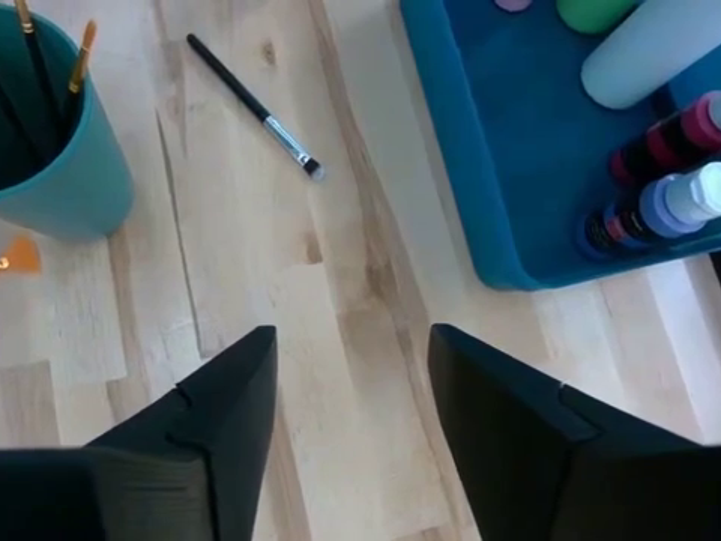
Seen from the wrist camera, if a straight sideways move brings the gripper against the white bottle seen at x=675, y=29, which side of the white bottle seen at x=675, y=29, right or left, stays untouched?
right
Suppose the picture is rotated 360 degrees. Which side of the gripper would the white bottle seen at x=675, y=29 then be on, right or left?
right
